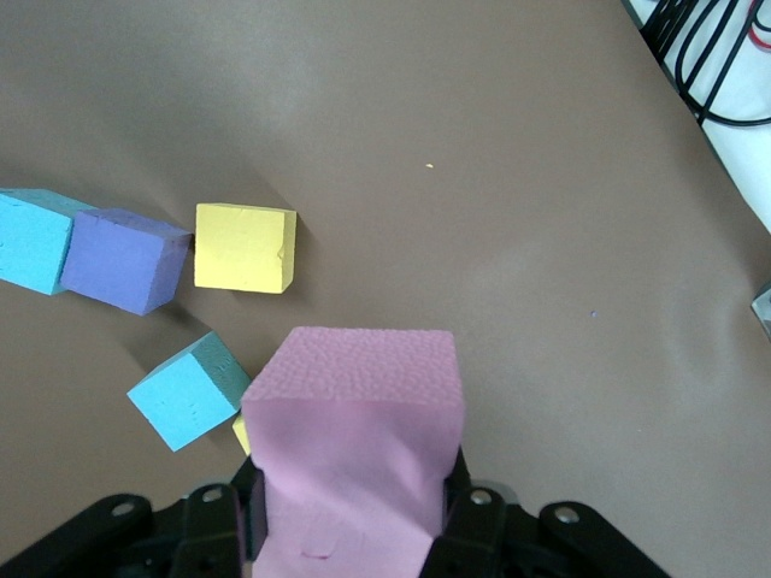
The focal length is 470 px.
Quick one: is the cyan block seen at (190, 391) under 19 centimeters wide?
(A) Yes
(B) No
A
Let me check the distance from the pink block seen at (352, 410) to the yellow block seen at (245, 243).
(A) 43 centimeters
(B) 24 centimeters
B
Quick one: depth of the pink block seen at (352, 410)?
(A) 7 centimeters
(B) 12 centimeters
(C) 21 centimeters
B
